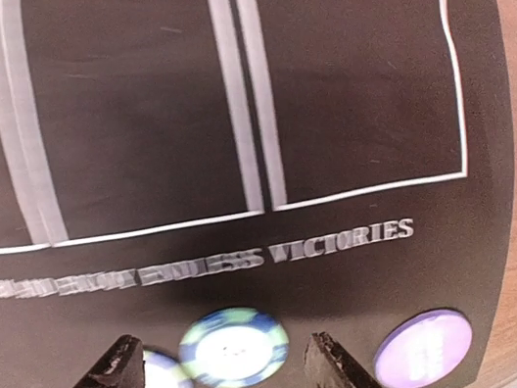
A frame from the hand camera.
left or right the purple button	Right.
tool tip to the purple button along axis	10 mm.
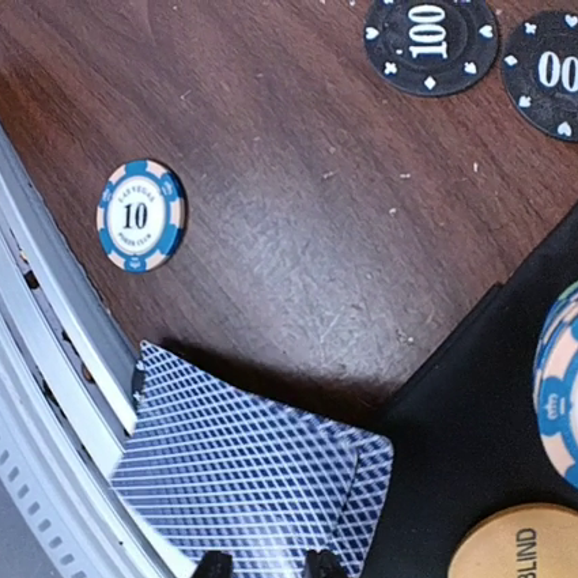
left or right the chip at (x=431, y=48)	Right.
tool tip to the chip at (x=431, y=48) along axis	63 mm.
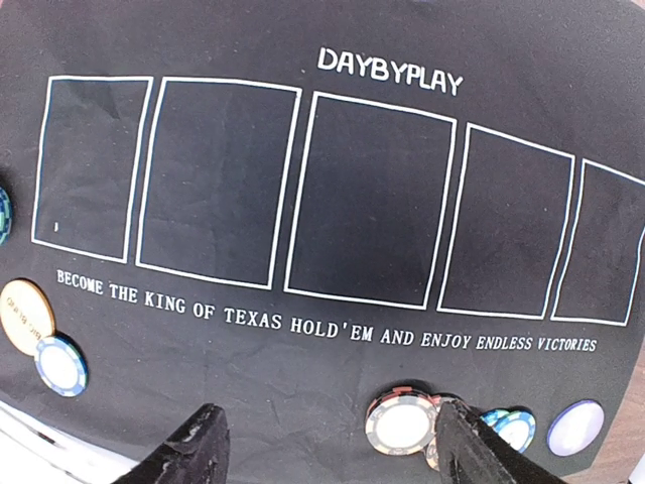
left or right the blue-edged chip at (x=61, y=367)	Left.
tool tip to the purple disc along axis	42 mm.
